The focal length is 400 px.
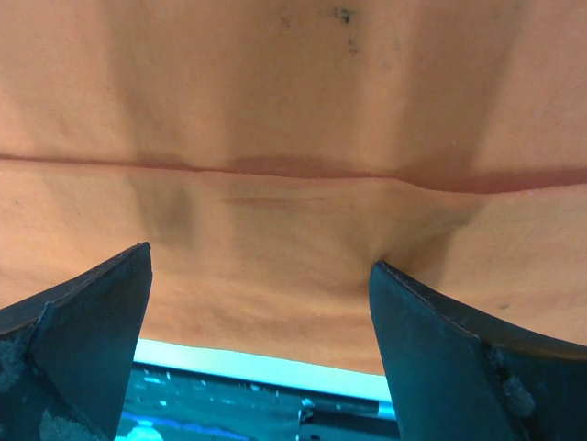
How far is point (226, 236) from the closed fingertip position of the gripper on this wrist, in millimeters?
17

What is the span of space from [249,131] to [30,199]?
101 mm

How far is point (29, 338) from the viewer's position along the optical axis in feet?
0.235

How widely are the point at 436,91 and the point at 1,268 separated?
0.681ft

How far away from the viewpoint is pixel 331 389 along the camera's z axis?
0.216 m

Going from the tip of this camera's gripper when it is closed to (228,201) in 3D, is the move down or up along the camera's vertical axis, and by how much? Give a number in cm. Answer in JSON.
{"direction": "up", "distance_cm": 2.4}

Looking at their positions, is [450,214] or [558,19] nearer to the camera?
[558,19]

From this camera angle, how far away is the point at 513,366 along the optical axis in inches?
2.58

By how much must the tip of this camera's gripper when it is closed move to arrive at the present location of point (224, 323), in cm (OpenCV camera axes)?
(-1.9, 3.2, 4.0)

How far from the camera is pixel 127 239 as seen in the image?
6.40 inches

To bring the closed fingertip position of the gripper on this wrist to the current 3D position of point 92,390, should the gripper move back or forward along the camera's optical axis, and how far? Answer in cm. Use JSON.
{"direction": "back", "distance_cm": 5.2}

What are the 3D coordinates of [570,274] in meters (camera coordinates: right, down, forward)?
(0.094, 0.018, 0.141)

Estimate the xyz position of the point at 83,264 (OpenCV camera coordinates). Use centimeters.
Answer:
(-9.7, 2.0, 17.6)

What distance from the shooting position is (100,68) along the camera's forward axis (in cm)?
11.9

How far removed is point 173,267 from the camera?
168 mm

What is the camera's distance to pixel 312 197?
0.136 metres

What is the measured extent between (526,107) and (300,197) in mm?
70

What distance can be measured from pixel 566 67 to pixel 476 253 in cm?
6.3

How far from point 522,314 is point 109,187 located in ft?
0.539

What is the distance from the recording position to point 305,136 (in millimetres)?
125

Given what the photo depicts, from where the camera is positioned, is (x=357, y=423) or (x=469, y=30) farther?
(x=357, y=423)

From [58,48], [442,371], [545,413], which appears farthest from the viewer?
[58,48]

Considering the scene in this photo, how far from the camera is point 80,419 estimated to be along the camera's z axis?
91 millimetres

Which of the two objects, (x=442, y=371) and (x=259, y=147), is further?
(x=259, y=147)

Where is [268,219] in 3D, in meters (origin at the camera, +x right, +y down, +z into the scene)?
(-0.009, 0.000, 0.144)

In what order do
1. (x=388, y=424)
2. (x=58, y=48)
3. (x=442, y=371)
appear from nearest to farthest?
1. (x=442, y=371)
2. (x=58, y=48)
3. (x=388, y=424)

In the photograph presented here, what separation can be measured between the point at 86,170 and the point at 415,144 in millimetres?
116
